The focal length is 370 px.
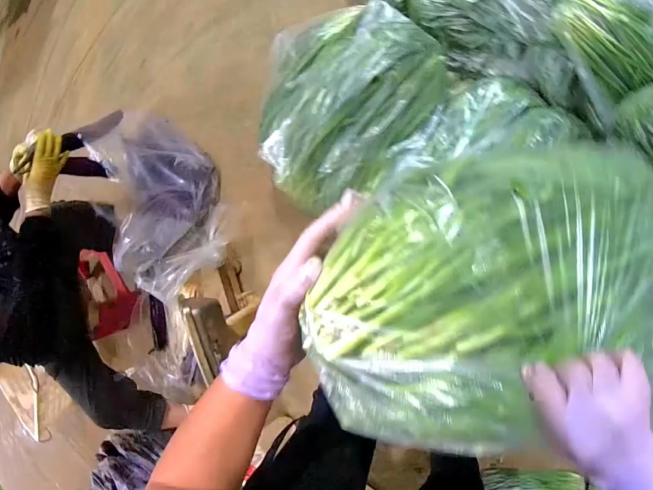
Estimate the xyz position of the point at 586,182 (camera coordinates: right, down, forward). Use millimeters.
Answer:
(226, -59, 260)

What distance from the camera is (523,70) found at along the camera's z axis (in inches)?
23.12

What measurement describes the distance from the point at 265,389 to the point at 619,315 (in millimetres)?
300

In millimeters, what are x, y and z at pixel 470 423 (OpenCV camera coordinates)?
(81, 104, 184)

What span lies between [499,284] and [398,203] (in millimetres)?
92

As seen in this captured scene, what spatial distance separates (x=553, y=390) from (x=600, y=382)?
0.031m

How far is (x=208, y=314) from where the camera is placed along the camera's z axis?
2.144 ft

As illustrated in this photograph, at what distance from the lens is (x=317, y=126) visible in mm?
632

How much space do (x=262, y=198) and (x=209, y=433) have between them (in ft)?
2.615

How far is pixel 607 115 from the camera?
453mm

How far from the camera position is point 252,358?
0.287m

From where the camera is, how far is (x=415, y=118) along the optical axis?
2.028ft

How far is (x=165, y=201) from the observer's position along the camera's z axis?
33.33 inches

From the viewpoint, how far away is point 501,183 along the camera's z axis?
9.86 inches

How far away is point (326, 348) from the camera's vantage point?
230mm

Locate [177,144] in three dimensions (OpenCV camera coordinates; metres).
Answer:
(-0.416, -0.275, 0.929)
